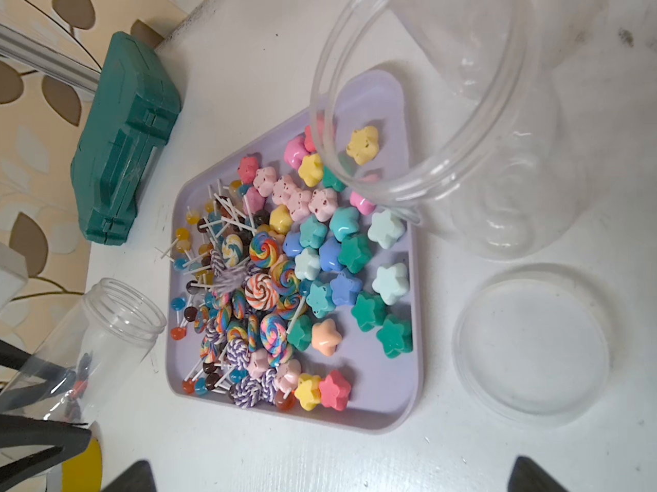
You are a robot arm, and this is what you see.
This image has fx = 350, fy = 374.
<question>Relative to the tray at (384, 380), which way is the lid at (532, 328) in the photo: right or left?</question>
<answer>Right.</answer>
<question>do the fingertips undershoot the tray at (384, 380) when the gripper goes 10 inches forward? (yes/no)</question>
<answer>No.</answer>
